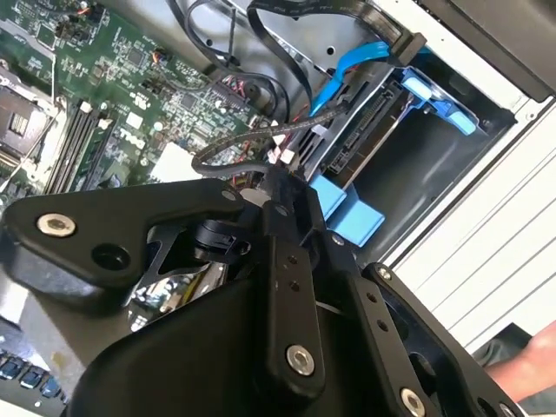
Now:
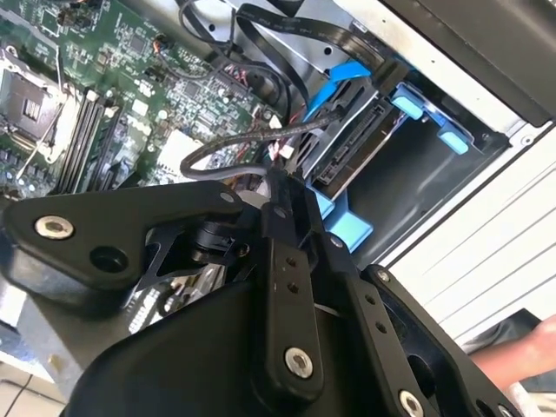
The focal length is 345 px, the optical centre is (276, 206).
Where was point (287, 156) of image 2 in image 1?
[287, 161]
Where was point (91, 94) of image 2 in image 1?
[85, 105]
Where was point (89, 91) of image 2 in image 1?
[83, 103]
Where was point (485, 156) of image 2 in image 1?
[489, 138]
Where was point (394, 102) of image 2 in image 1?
[404, 83]
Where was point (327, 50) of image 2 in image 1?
[330, 50]
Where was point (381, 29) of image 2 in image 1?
[394, 10]
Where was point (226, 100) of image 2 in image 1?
[223, 111]
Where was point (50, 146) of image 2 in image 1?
[36, 162]
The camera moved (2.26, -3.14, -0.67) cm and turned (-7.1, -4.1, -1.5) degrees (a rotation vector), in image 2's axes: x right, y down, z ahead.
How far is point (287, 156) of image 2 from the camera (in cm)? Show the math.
In image 1: (287, 161)
Lens distortion: small
Without the rotation = (287, 161) rotated by (7.1, 4.1, 1.5) degrees = (314, 117)
Parallax in y = 117 − 156 = -39 px
Pixels from centre = 117 − 206 = -89 px
Depth = (focal length × move down − pixels from centre × move ahead) / parallax = (345 × (-3.14) − (-89) × (-0.67)) / (-39) = (-1083.3 − 59.63) / (-39) = -1142.93 / (-39) = 29.3 cm
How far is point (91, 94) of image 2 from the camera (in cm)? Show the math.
In image 1: (85, 105)
Lens distortion: small
Without the rotation = (85, 105) rotated by (7.1, 4.1, 1.5) degrees = (112, 56)
Parallax in y = 56 − 94 = -38 px
Pixels from centre = 56 − 206 = -150 px
Depth = (focal length × move down − pixels from centre × move ahead) / parallax = (345 × (-3.14) − (-150) × (-0.67)) / (-38) = (-1083.3 − 100.5) / (-38) = -1183.8 / (-38) = 31.2 cm
